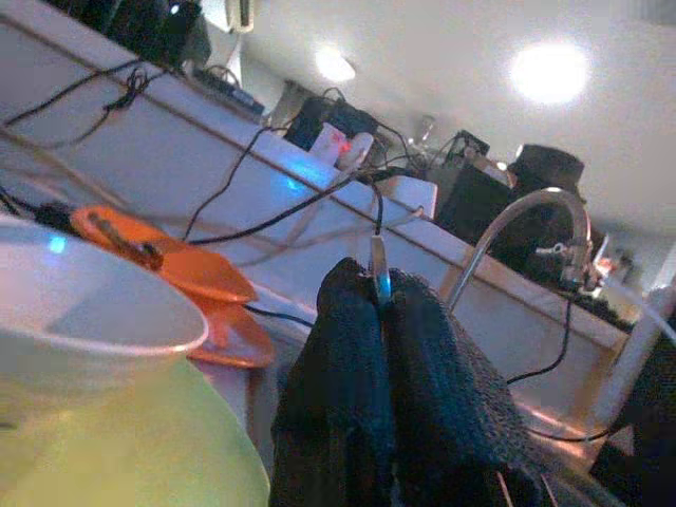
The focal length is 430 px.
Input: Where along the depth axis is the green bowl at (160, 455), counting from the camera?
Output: 21.5 centimetres from the camera.
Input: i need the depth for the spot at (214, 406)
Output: Estimated at 27.9 centimetres.
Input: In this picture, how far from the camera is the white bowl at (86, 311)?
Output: Close to 25.4 centimetres.
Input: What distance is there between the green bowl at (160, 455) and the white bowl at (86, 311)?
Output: Around 9.9 centimetres.
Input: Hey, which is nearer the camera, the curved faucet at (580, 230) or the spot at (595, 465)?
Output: The curved faucet at (580, 230) is closer to the camera.
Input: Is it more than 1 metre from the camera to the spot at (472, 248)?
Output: no
